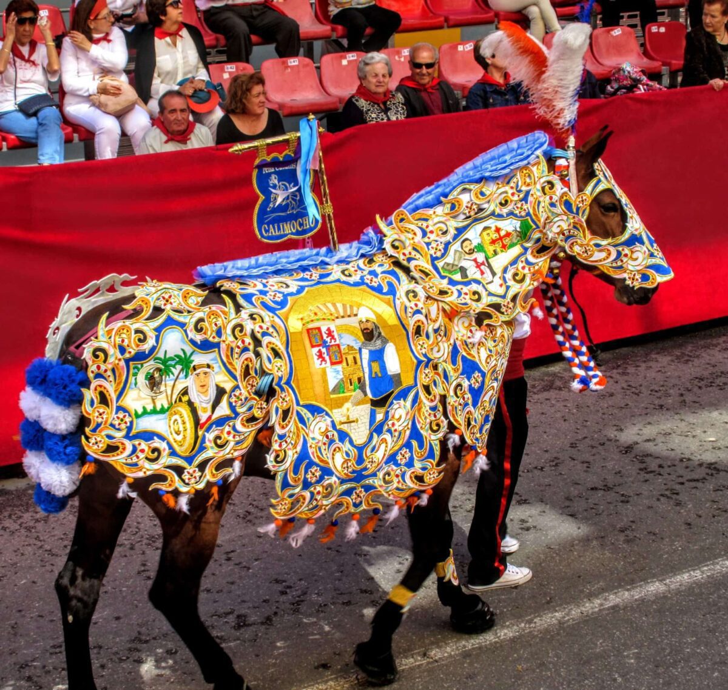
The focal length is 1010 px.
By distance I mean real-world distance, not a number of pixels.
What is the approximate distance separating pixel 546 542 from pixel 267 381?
2.20m

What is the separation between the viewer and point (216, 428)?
3299mm

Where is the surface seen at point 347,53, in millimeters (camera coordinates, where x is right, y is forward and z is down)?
(-157, 9867, -2843)

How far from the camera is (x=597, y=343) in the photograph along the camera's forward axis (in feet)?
25.3

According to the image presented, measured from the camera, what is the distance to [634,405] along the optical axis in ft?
22.1

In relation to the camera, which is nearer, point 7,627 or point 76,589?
point 76,589

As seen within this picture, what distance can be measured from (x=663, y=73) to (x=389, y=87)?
3.87 metres

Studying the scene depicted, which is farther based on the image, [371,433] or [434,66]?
[434,66]

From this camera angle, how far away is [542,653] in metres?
3.99

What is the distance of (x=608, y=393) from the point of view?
22.9ft

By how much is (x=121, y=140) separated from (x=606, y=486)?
5.64 m

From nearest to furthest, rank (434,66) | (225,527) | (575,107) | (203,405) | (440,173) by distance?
(203,405) < (575,107) < (225,527) < (440,173) < (434,66)

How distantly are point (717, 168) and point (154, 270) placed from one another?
4436 mm

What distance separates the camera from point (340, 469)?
136 inches

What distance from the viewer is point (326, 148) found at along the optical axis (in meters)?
6.34

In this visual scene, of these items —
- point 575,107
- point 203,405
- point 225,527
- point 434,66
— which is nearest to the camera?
point 203,405

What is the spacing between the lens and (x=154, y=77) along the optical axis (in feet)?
27.1

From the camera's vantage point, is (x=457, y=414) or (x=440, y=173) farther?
(x=440, y=173)

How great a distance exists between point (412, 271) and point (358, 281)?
207 mm

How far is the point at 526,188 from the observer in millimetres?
3818

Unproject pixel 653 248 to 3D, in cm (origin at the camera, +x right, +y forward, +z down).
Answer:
(118, 412, -39)

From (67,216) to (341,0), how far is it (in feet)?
17.2

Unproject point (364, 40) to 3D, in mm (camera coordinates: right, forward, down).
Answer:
(3, 10281, -3098)
